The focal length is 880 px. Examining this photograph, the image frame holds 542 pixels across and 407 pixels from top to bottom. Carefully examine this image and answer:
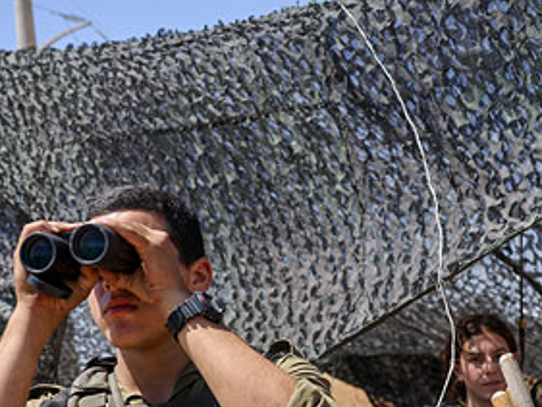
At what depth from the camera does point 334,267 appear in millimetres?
3131

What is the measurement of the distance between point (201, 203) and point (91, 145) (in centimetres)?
59

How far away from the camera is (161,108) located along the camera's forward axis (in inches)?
142

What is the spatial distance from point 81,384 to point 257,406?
437 mm

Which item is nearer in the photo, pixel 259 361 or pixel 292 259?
pixel 259 361

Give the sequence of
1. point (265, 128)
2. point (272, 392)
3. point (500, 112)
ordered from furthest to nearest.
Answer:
point (265, 128)
point (500, 112)
point (272, 392)

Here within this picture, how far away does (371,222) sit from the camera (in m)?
3.08

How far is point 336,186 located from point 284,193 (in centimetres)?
24

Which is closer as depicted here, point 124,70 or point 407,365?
point 124,70

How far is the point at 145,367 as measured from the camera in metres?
1.60

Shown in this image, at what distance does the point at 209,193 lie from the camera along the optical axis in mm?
3526

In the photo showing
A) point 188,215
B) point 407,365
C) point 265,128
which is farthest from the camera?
point 407,365

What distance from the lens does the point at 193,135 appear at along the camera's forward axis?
140 inches

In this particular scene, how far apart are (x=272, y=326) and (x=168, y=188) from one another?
0.75 metres

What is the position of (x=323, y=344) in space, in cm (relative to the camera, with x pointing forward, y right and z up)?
(301, 18, -49)

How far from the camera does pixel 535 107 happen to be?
9.20ft

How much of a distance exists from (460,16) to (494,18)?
120mm

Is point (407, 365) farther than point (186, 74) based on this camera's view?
Yes

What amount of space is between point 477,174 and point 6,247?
2207mm

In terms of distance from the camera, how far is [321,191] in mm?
3271

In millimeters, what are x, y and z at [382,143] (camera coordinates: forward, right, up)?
(3112, 396, 209)

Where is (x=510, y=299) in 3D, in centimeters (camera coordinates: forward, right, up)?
(481, 133, -54)

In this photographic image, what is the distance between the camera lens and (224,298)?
3.41 metres
